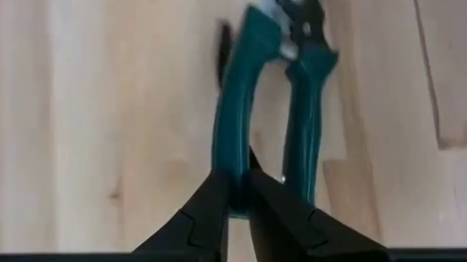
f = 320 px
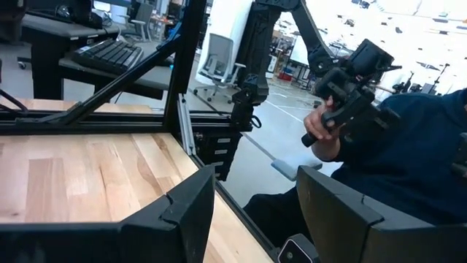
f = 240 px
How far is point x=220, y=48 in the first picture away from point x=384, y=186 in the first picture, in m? My estimate is 0.12 m.
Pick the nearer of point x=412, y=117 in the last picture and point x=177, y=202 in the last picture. Point x=177, y=202 in the last picture, I think.
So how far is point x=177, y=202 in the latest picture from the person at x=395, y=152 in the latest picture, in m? Roughly 0.68 m.
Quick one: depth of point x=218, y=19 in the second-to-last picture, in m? About 0.19 m.
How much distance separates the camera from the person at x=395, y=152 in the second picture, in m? Looks like 0.60 m.
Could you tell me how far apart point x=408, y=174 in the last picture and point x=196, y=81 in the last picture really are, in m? That's roughly 3.38 m.
